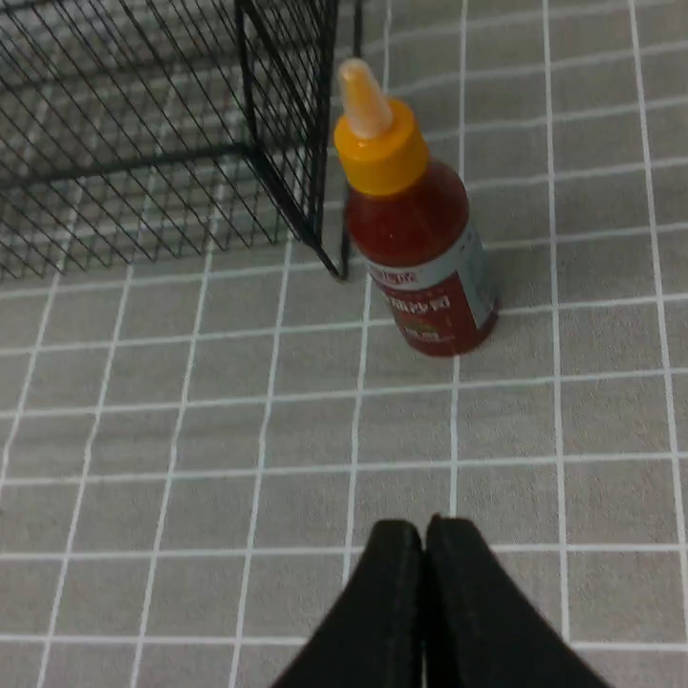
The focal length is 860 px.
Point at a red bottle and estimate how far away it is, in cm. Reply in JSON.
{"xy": [420, 248], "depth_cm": 34.0}
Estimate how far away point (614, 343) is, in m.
0.41
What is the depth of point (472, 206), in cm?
46.0
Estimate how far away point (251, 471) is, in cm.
43.0
